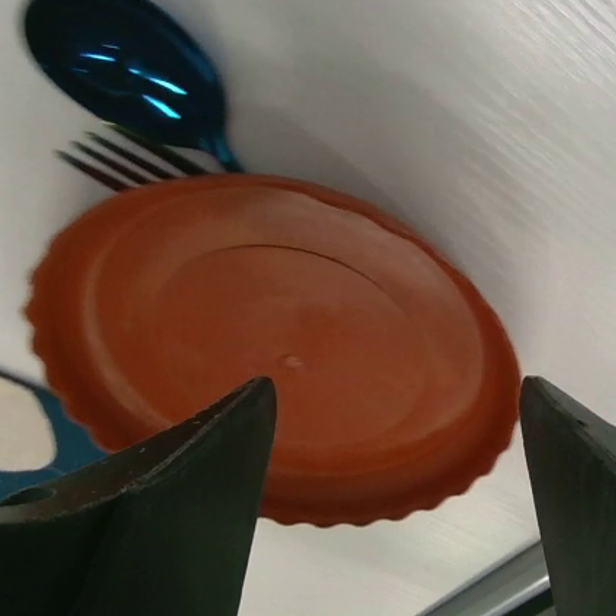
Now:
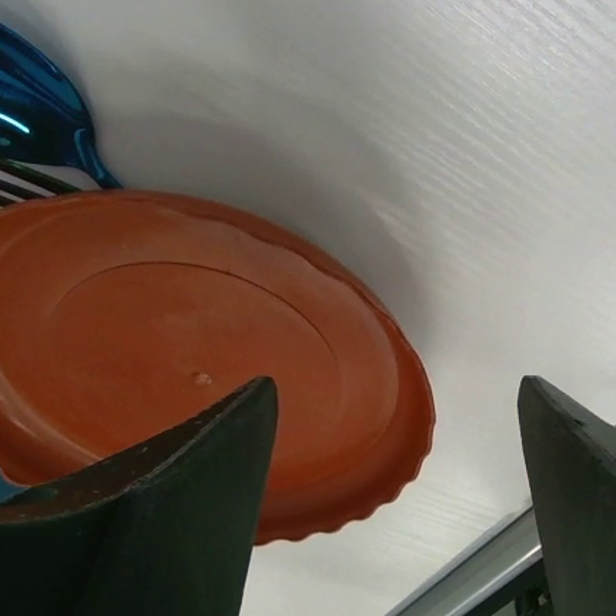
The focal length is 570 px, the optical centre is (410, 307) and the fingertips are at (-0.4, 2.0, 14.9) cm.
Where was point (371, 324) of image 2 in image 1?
[464, 317]
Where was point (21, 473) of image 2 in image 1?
[110, 437]
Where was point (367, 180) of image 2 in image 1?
[480, 179]
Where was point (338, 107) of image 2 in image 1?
[461, 110]
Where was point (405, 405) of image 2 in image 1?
[489, 398]
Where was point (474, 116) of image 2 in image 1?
[587, 127]
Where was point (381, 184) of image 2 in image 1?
[493, 185]
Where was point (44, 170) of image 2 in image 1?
[180, 152]
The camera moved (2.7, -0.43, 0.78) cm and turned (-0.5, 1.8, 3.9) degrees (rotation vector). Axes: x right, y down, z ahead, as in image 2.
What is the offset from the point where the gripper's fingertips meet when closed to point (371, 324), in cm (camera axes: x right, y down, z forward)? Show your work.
Same point in image 1: (464, 317)
Lens distortion: small
Corrected for the turn = (464, 317) rotated by (0.5, -1.8, -3.9) degrees = (446, 309)
Shift in x = 446 − 371 = 75 px
Pixels from centre = 446 − 410 = 36 px
Depth = (focal length × move right − pixels from centre × move ahead) / shift = (570 × 2.7 − 36 × 0.78) / 75 = (1539 − 28.08) / 75 = 1510.92 / 75 = 20.1 cm
Right of the camera = (x − centre x) × depth / focal length = (371 − 410) × 20.1 / 570 = -1.4 cm
Down from the camera = (y − centre y) × depth / focal length = (324 − 307) × 20.1 / 570 = 0.6 cm
Offset = (right, down, depth) − fingertips = (-1.4, 0.6, 20.1) − (-0.4, 2.0, 14.9) = (-1.0, -1.4, 5.2) cm
Would closing now pinch that exact spot? no
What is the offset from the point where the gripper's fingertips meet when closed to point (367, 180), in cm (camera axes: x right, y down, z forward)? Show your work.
Same point in image 1: (480, 179)
Lens distortion: small
Corrected for the turn = (480, 179) rotated by (0.5, -1.8, -3.9) degrees = (453, 170)
Shift in x = 453 − 367 = 86 px
Pixels from centre = 453 − 410 = 43 px
Depth = (focal length × move right − pixels from centre × move ahead) / shift = (570 × 2.7 − 43 × 0.78) / 86 = (1539 − 33.54) / 86 = 1505.46 / 86 = 17.5 cm
Right of the camera = (x − centre x) × depth / focal length = (367 − 410) × 17.5 / 570 = -1.3 cm
Down from the camera = (y − centre y) × depth / focal length = (180 − 307) × 17.5 / 570 = -3.9 cm
Offset = (right, down, depth) − fingertips = (-1.3, -3.9, 17.5) − (-0.4, 2.0, 14.9) = (-0.9, -5.9, 2.6) cm
Would closing now pinch that exact spot? no
